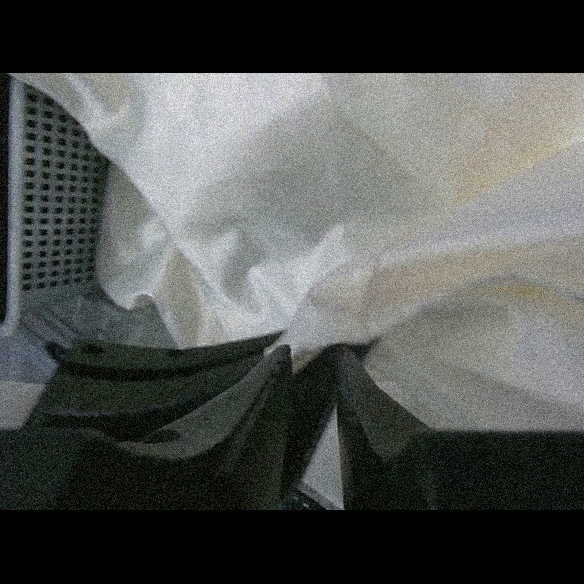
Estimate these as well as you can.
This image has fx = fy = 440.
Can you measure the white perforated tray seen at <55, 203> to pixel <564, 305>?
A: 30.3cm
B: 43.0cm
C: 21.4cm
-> B
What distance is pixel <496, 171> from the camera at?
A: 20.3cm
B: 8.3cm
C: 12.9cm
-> A
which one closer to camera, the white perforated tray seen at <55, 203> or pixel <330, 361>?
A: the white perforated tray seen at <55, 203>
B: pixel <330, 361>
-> B
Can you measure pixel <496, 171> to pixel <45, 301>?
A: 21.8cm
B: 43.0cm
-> B
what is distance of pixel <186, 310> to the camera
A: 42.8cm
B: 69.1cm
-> A
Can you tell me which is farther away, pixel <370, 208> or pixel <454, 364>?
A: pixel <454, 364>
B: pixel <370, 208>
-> B
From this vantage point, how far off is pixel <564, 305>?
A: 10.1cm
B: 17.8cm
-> B
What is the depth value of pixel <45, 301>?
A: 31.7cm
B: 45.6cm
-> B
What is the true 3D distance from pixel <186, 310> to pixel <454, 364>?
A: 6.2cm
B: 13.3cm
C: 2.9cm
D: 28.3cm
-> D
